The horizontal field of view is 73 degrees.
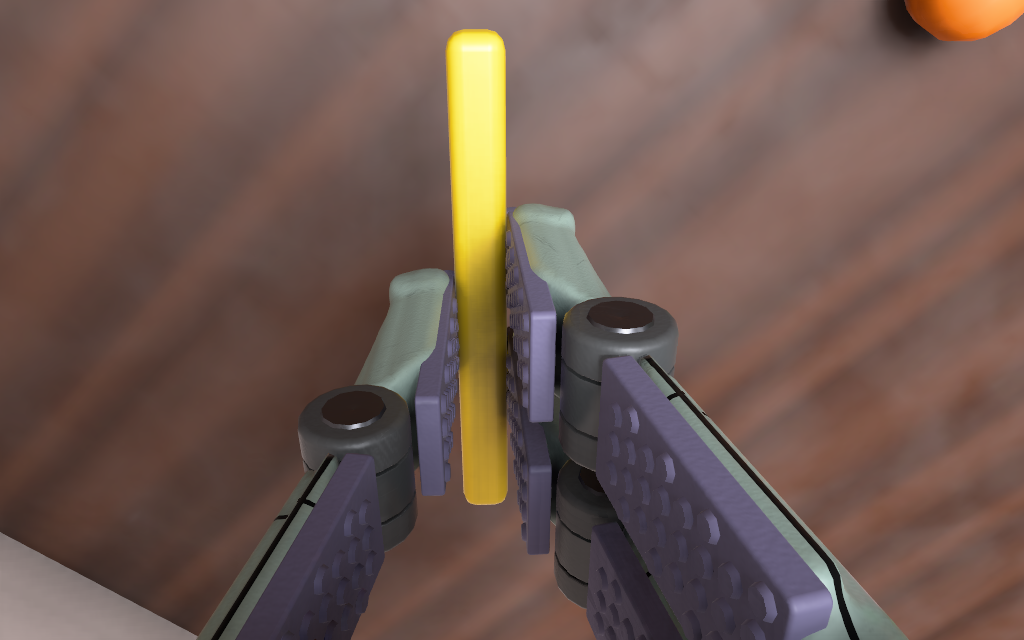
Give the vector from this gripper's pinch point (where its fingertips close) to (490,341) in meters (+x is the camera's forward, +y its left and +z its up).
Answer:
(0.008, -0.001, 0.001)

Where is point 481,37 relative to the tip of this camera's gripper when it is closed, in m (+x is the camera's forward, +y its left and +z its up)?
(-0.017, 0.000, 0.051)

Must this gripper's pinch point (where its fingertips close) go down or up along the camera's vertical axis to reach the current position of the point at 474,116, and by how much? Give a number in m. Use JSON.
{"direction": "up", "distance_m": 0.040}

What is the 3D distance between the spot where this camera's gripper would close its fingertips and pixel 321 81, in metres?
0.114

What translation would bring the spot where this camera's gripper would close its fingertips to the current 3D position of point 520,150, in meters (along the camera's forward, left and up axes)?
(0.083, -0.008, 0.057)

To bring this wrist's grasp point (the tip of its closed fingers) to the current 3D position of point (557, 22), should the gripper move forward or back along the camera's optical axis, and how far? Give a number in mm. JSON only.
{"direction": "forward", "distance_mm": 67}

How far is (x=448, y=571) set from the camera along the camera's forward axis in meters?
0.290

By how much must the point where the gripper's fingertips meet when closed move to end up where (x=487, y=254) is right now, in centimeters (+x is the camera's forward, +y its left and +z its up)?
(-0.1, -0.1, 1.7)

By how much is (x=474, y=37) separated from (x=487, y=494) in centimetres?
9.5

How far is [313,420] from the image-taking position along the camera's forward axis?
0.092 m

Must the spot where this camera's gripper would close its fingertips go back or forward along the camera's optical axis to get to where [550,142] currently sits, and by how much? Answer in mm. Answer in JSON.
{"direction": "forward", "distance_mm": 82}

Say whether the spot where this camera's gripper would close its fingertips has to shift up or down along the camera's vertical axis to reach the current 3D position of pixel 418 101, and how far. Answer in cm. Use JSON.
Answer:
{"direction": "up", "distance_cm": 6.9}

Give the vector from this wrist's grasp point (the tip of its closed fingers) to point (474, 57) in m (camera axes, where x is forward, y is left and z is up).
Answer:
(-0.016, 0.001, 0.048)

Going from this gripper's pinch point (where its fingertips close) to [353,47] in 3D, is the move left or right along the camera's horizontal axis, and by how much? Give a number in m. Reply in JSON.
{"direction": "left", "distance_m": 0.039}

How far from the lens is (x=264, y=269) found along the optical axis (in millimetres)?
226

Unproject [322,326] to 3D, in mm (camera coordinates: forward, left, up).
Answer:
(236, 64, -2)

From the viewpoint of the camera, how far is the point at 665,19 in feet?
0.651

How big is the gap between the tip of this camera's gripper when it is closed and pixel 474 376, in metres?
0.013
